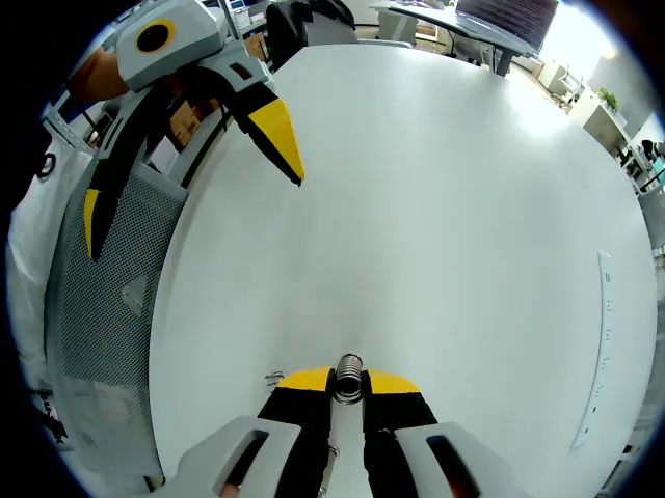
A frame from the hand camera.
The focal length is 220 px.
Where in the image do you see a spring, and how far from the camera (in mm)? Answer unknown if you can't see it.

(350, 377), 98 millimetres

In this image, which is closer: the spot at pixel (433, 404) or the spot at pixel (168, 343)?

It's the spot at pixel (433, 404).

